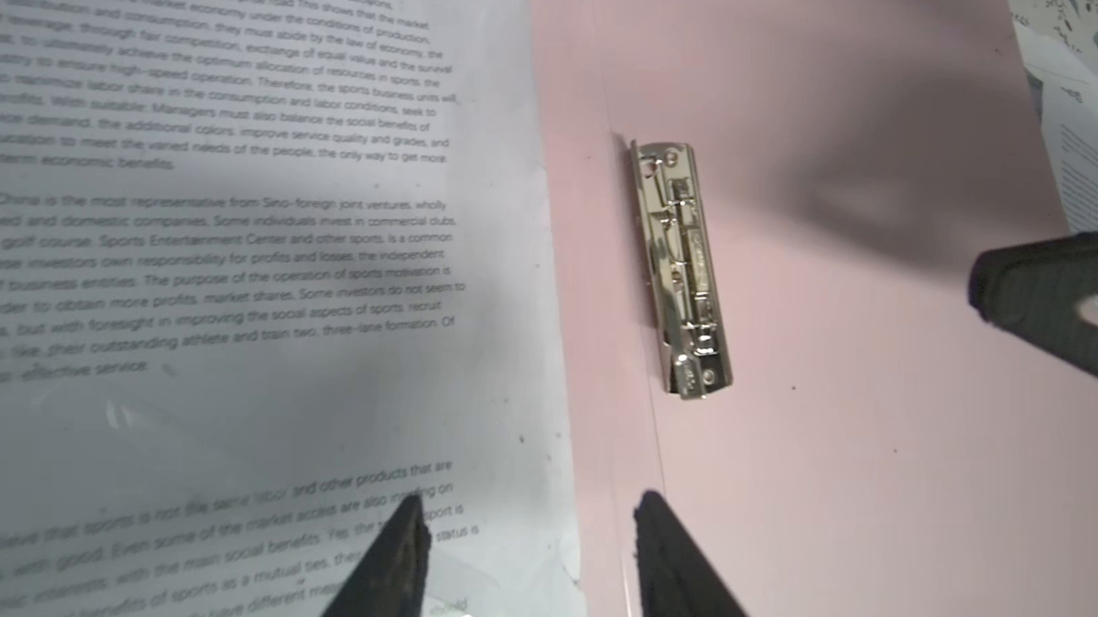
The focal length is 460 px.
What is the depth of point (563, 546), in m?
0.15
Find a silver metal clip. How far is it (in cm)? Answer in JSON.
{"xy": [694, 347], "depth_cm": 18.0}
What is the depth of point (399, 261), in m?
0.15
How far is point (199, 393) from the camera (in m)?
0.13
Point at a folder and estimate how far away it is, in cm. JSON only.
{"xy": [911, 491], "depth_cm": 19.9}
